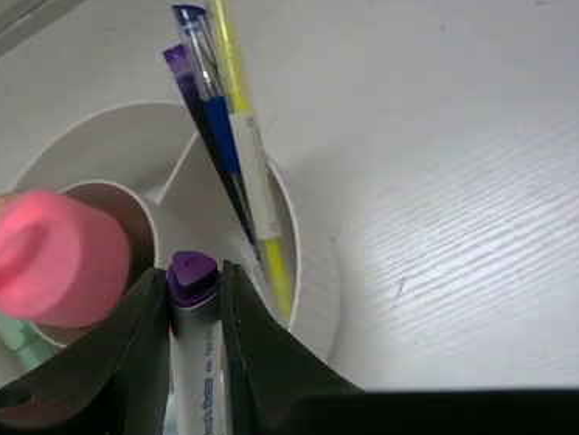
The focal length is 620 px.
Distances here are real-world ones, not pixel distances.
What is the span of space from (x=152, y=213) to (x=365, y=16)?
19.3cm

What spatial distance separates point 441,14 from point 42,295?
0.251m

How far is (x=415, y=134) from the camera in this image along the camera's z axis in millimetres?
316

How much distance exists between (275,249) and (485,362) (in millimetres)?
115

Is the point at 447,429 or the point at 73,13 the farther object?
the point at 73,13

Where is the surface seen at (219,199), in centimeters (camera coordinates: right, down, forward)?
(-2.9, -0.7, 25.2)

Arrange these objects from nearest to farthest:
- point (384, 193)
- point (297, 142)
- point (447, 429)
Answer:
point (447, 429) < point (384, 193) < point (297, 142)

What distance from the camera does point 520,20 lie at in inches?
12.44

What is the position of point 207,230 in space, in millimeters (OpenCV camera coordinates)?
(-34, 5, 249)

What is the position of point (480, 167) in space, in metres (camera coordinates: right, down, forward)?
(0.090, -0.024, 0.303)

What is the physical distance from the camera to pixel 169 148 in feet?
0.926

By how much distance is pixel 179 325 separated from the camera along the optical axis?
0.450 ft

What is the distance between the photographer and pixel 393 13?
33.7 centimetres

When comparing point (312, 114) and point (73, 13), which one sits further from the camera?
point (73, 13)

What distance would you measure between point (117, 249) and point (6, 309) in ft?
0.127

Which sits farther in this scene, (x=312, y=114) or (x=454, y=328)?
(x=312, y=114)

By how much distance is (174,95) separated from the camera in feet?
1.200

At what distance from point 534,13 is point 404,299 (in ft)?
0.511

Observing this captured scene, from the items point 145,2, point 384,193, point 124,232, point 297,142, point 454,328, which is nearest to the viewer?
point 124,232

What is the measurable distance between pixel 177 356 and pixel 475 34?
0.248 meters

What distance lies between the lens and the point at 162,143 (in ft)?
0.915

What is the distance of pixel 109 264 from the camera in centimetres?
19.2

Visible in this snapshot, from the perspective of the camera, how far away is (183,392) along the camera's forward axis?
151 mm
